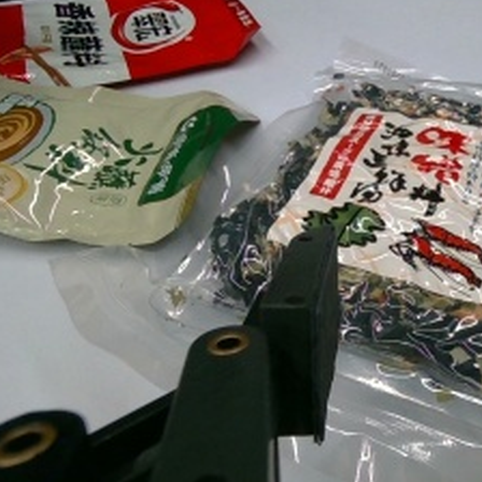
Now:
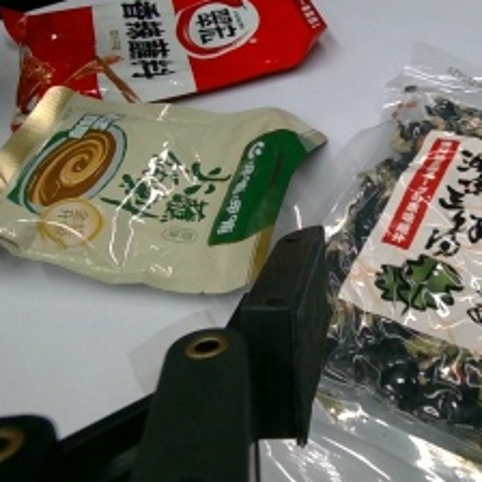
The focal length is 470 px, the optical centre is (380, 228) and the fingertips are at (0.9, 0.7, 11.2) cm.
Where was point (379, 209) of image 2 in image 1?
[307, 168]
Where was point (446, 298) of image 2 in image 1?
[369, 236]
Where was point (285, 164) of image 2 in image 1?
[215, 134]
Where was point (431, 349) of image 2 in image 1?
[355, 278]
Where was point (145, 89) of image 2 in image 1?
[76, 75]
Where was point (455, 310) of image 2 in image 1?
[378, 246]
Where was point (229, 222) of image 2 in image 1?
[159, 183]
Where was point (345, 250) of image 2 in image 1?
[274, 200]
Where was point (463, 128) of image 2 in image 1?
[387, 106]
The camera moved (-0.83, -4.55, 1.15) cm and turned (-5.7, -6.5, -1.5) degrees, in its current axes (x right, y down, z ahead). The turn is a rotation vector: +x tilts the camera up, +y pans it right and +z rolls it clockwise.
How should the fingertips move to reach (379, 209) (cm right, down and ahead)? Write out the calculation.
Same point in image 1: (307, 168)
Lens distortion: small
With the camera's turn undone = (307, 168) rotated by (5.7, 6.5, 1.5) degrees = (362, 119)
Shift in y = 119 − 209 = -90 px
Pixels from centre = 119 − 228 = -109 px
Depth = (focal length × move down − pixels from centre × move ahead) ÷ shift = (470 × (-4.55) − (-109) × 1.15) ÷ (-90) = (-2138.5 − (-125.35)) ÷ (-90) = -2013.15 ÷ (-90) = 22.4 cm
Right of the camera = (x − centre x) × depth ÷ focal length = (379 − 380) × 22.4 ÷ 470 = 0.0 cm
Down from the camera = (y − centre y) × depth ÷ focal length = (209 − 228) × 22.4 ÷ 470 = -0.9 cm
From the fingertips = (right, down, depth) − fingertips = (0.0, -0.9, 22.4) − (0.9, 0.7, 11.2) = (-0.9, -1.6, 11.2) cm
Between the fingers? no
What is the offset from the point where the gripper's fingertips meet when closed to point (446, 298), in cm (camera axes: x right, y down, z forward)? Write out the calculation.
Same point in image 1: (369, 236)
Lens distortion: small
With the camera's turn undone = (369, 236) rotated by (5.7, 6.5, 1.5) degrees = (423, 189)
Shift in y = 189 − 298 = -109 px
Pixels from centre = 189 − 228 = -39 px
Depth = (focal length × move down − pixels from centre × move ahead) ÷ shift = (470 × (-4.55) − (-39) × 1.15) ÷ (-109) = (-2138.5 − (-44.85)) ÷ (-109) = -2093.65 ÷ (-109) = 19.2 cm
Right of the camera = (x − centre x) × depth ÷ focal length = (446 − 380) × 19.2 ÷ 470 = 2.7 cm
Down from the camera = (y − centre y) × depth ÷ focal length = (298 − 228) × 19.2 ÷ 470 = 2.9 cm
From the fingertips = (right, down, depth) − fingertips = (2.7, 2.9, 19.2) − (0.9, 0.7, 11.2) = (1.8, 2.2, 8.0) cm
Between the fingers? no
